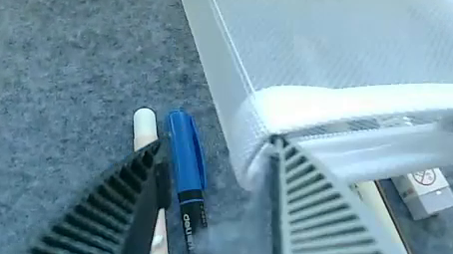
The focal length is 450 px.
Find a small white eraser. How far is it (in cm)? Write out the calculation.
Location: (423, 188)
Edges: (404, 201), (446, 180)
Span in the image = √((446 − 404)² + (201 − 180)²) = 47 px
Physical span ≈ 2.1 cm
Distance = focal length × physical span ÷ span in the image = 450 × 2.1 ÷ 47 = 20.1 cm
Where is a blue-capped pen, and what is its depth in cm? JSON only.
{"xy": [186, 163], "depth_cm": 21.4}
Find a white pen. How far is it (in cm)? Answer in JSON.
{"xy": [146, 133], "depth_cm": 22.2}
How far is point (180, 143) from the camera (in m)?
0.219
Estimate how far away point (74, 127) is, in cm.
23.6
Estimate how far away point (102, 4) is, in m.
0.276
